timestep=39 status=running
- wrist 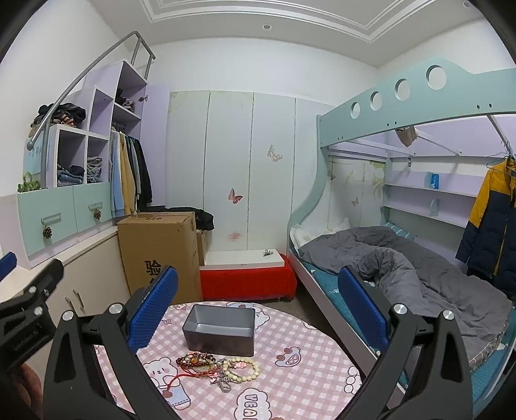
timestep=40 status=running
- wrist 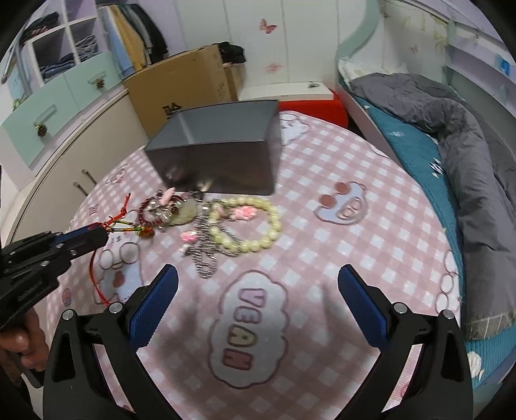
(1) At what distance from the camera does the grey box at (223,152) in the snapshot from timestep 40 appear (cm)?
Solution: 17 centimeters
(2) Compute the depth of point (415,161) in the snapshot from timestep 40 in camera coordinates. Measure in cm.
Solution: 58 centimeters
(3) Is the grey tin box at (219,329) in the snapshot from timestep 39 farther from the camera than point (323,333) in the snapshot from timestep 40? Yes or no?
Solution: yes
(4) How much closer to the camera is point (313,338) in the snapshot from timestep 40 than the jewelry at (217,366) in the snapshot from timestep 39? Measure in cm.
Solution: 17 centimeters
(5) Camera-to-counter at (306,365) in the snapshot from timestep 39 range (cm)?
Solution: 30 centimeters
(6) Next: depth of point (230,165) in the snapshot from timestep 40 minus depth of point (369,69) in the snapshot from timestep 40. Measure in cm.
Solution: -83 centimeters
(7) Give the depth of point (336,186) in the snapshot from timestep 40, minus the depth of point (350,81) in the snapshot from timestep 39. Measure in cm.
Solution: -150 centimeters
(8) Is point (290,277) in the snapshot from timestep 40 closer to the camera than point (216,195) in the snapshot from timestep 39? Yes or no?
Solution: yes
